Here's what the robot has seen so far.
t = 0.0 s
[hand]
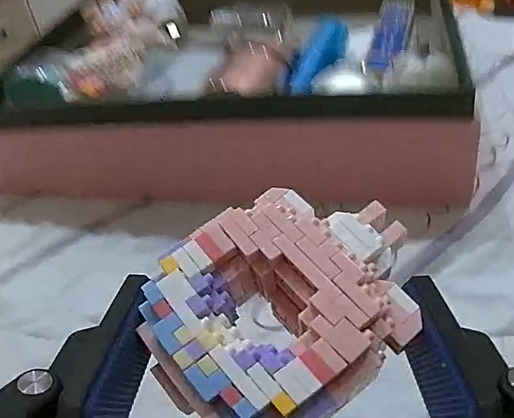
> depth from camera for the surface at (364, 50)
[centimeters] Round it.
27 centimeters
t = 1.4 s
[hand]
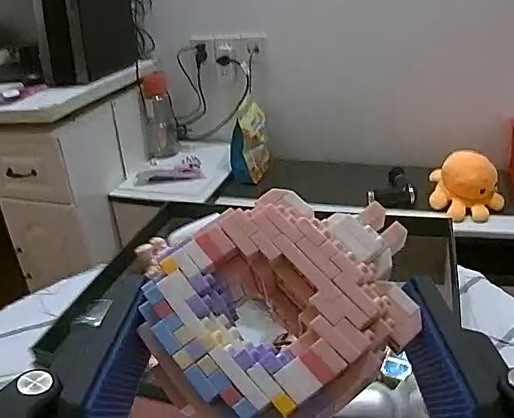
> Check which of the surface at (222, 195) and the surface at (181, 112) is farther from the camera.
the surface at (181, 112)
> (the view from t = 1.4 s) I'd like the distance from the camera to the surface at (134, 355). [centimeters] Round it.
10 centimeters
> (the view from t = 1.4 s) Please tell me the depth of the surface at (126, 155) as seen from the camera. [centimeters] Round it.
140 centimeters
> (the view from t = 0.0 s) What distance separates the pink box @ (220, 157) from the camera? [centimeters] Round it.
22 centimeters
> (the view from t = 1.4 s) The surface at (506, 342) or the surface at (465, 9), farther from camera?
the surface at (465, 9)
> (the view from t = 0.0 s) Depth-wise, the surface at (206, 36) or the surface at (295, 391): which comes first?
the surface at (295, 391)
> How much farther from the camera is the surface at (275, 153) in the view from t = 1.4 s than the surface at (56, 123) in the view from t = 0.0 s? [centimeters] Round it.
131 centimeters
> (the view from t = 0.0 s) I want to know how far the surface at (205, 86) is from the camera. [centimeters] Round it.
26 centimeters
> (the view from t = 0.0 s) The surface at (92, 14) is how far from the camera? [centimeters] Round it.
34 centimeters
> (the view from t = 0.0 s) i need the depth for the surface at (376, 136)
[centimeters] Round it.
19 centimeters
